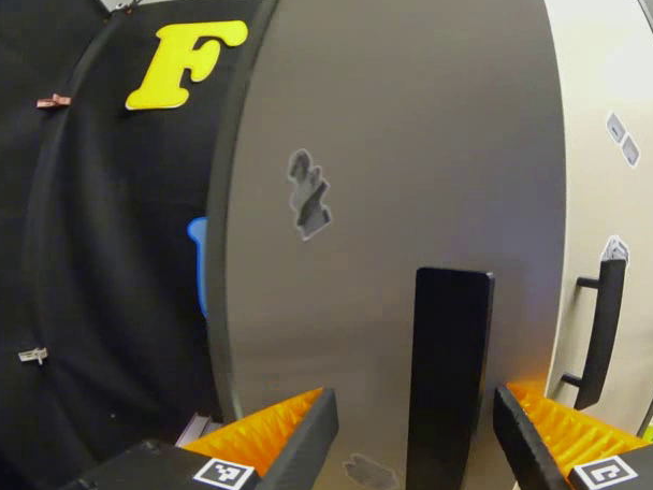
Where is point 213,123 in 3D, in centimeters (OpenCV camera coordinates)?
(-29.3, -32.4, 76.3)

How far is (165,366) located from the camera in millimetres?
765

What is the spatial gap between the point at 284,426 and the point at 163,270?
751 mm

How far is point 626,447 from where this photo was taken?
0.177 feet

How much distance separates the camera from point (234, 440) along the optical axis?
98 millimetres

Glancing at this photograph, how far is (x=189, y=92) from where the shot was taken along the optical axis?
752 mm

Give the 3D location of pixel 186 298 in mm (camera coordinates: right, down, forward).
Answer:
(-342, 141, 770)

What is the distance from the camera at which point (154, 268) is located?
0.758 m

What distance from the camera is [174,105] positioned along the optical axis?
749 millimetres

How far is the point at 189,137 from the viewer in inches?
29.81

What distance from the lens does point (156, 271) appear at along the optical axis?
2.489ft

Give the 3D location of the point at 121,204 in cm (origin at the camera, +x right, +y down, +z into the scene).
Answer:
(-51.8, -10.2, 74.1)

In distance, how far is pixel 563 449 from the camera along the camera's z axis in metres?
0.066
